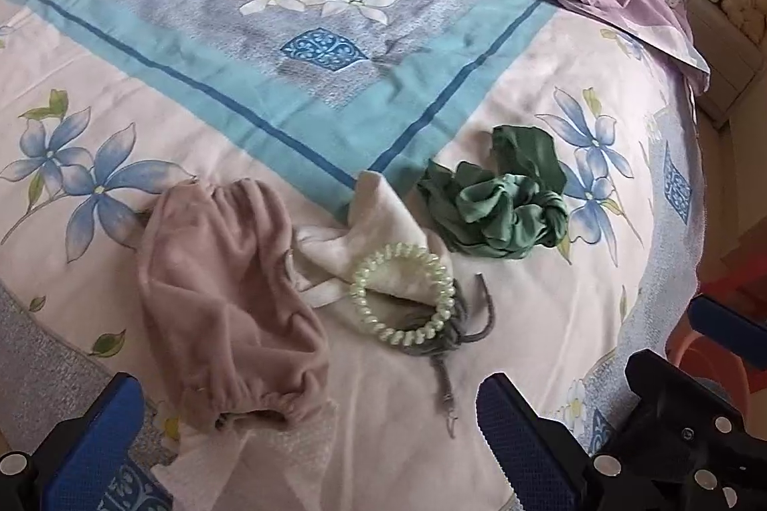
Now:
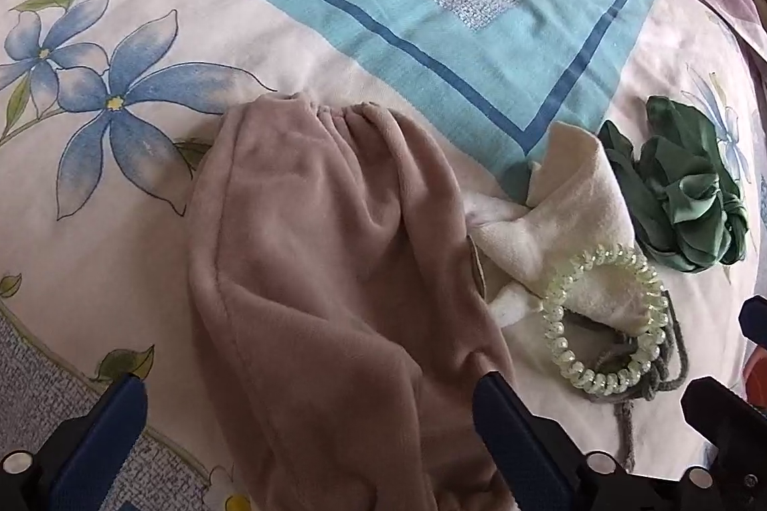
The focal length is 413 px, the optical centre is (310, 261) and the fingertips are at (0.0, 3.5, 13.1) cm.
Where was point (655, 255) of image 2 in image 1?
[465, 249]
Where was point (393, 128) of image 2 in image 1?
[255, 194]
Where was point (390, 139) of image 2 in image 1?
[252, 200]
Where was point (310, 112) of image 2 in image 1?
[203, 191]
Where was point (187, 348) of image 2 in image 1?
[141, 326]
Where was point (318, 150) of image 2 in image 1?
[204, 212]
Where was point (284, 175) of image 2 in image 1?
[185, 227]
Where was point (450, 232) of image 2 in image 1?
[276, 249]
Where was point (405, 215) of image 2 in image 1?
[258, 243]
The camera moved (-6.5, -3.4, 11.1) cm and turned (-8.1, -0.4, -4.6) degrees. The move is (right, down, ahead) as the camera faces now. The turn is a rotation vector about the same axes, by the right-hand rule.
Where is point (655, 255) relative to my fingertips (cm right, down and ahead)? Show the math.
Same point in image 1: (465, 249)
Lens distortion: too large to triangulate
Depth ≈ 15.7 cm
Right of the camera ≈ 17.7 cm
Down from the camera ≈ -0.3 cm
From the fingertips = (right, down, depth) − fingertips = (17.7, -0.3, 15.7) − (0.0, 3.5, 13.1) = (17.7, -3.8, 2.6) cm
Between the fingers? no
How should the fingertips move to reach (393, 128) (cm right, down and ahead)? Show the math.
Same point in image 1: (255, 194)
Lens distortion: small
Without the rotation = (255, 194) rotated by (8.1, 0.4, 4.6) degrees = (264, 128)
Shift in x = 264 − 393 = -129 px
Pixels from centre = 264 − 310 = -46 px
Depth = (focal length × move right − pixels from centre × move ahead) ÷ shift = (413 × (-6.5) − (-46) × 11.1) ÷ (-129) = (-2684.5 − (-510.6)) ÷ (-129) = -2173.9 ÷ (-129) = 16.9 cm
Right of the camera ≈ 3.6 cm
Down from the camera ≈ -5.7 cm
From the fingertips = (right, down, depth) − fingertips = (3.6, -5.7, 16.9) − (0.0, 3.5, 13.1) = (3.6, -9.2, 3.8) cm
Between the fingers? no
